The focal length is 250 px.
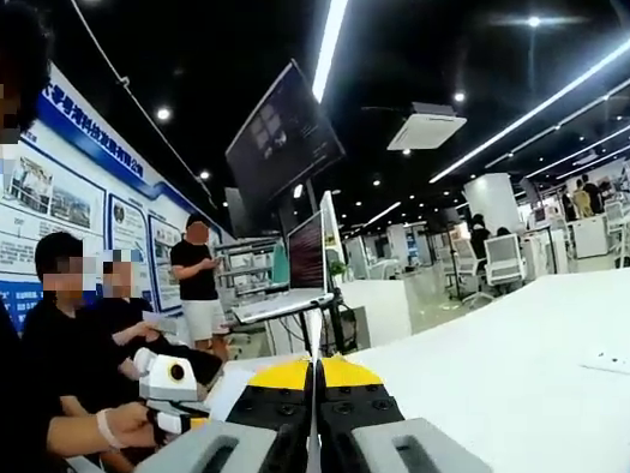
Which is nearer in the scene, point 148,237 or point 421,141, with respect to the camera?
point 148,237

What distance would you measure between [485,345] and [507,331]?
0.079 metres

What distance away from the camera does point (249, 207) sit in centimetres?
109.4

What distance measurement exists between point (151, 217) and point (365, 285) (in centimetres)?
245.8

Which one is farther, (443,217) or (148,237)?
(443,217)

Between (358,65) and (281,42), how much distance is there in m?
0.825

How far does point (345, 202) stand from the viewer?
5.219m

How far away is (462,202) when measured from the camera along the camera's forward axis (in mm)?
5353

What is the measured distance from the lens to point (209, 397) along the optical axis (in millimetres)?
403

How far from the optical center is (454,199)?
5.281 metres

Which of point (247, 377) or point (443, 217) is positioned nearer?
point (247, 377)

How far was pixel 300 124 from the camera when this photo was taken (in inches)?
27.92

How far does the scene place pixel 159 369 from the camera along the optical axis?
247 mm

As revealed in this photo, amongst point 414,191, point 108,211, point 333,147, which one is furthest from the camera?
point 414,191

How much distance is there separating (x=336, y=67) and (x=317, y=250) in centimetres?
228.0

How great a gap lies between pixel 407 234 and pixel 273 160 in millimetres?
4576

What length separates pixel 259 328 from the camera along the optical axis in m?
4.449

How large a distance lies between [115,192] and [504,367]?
262.6cm

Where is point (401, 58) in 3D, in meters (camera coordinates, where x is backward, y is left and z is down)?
(-2.028, -0.893, -1.858)

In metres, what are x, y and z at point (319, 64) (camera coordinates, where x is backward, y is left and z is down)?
(-1.737, -0.042, -1.427)

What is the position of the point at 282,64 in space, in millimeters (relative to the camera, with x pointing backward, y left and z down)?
(-2075, 316, -1718)

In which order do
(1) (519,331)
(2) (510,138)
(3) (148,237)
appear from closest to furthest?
(1) (519,331) < (3) (148,237) < (2) (510,138)

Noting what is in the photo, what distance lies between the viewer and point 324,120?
2.128ft
